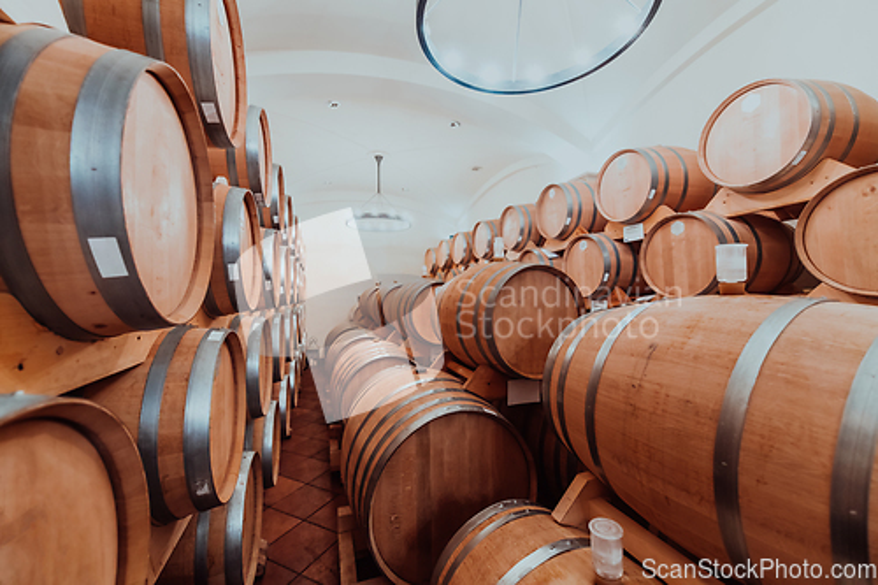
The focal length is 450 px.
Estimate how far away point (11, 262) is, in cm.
110.7
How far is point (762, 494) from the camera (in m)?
1.337
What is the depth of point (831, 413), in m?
1.270
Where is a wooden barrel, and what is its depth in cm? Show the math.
Location: (183, 417)
Edges: (181, 327), (185, 517)
Size in the image = √((185 - 181)² + (517 - 327)²) = 190 px
Real size ≈ 66.0 cm
Depth = focal length × real size / size in the image = 450 × 66.0 / 190 = 156.3 cm
